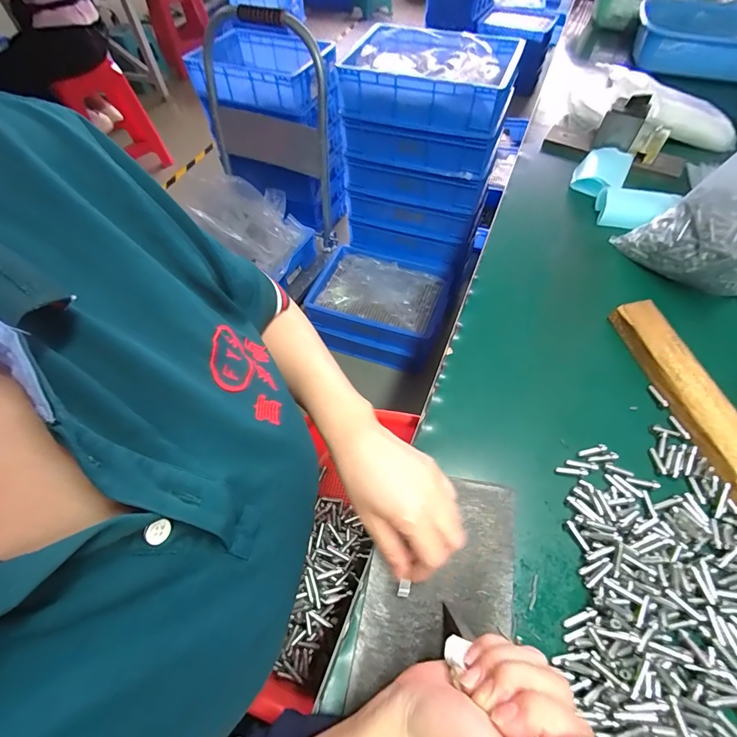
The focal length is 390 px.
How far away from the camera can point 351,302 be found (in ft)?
4.002

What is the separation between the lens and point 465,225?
113.5cm

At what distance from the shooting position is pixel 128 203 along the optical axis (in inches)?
8.44

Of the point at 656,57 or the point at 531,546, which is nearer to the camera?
the point at 531,546

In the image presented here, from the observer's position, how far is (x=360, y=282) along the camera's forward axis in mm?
1248

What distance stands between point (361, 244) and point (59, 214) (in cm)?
119.3

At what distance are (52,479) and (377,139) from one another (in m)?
1.105

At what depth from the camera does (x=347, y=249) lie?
133.5cm

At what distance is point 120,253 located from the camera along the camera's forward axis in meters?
0.199

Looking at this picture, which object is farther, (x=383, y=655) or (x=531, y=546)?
(x=531, y=546)

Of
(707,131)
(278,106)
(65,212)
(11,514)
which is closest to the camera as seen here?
(11,514)

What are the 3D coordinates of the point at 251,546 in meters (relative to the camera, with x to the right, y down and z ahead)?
(-0.063, 0.096, 0.211)

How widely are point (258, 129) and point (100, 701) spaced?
55.15 inches

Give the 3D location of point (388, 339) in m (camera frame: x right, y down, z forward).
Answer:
(0.060, -0.088, 1.197)

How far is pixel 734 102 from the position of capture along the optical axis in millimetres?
732

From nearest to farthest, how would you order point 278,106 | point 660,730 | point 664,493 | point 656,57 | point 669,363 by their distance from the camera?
1. point 660,730
2. point 664,493
3. point 669,363
4. point 656,57
5. point 278,106

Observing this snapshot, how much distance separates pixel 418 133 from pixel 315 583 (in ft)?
3.256

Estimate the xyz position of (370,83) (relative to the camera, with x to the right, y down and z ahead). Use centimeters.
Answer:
(0.4, -67.8, 93.0)

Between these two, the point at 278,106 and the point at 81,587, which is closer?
the point at 81,587

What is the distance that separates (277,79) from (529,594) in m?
1.374

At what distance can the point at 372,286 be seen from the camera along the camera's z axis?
4.060ft

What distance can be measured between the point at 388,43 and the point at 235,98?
488 mm

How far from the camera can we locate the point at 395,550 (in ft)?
0.978
